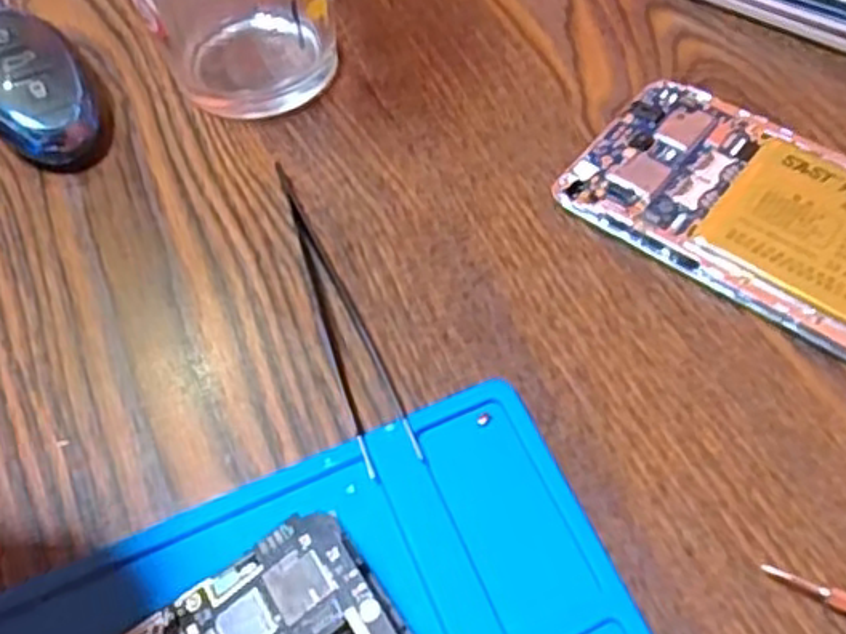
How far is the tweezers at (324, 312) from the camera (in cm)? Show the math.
Opposite edges: (277, 166), (425, 459)
Physical size across the view ≈ 9.8 cm
Size in the image = √((425 − 277)² + (459 − 166)²) = 328 px
Focal length ≈ 930 px
Depth = focal length × physical size ÷ size in the image = 930 × 9.8 ÷ 328 = 27.8 cm
